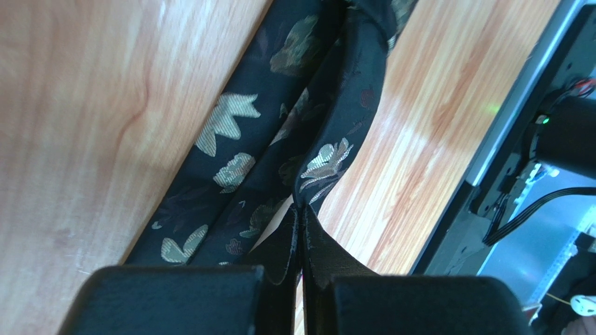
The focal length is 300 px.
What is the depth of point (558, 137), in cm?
25.2
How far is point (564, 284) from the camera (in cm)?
74.2
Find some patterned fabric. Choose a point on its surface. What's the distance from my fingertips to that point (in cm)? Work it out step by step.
Where the fingertips would meet: at (300, 209), depth ≈ 14.9 cm
Patterned fabric: at (274, 151), depth ≈ 14.3 cm
Forward = object depth - fingertip depth = 14.3 - 14.9 = -0.6 cm
Right of the fingertips ≈ -1.3 cm
Down from the fingertips ≈ -2.8 cm
Distance = sqrt(forward^2 + right^2 + down^2) = sqrt((-0.6)^2 + (-1.3)^2 + (-2.8)^2) = 3.1 cm
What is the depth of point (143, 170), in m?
0.120
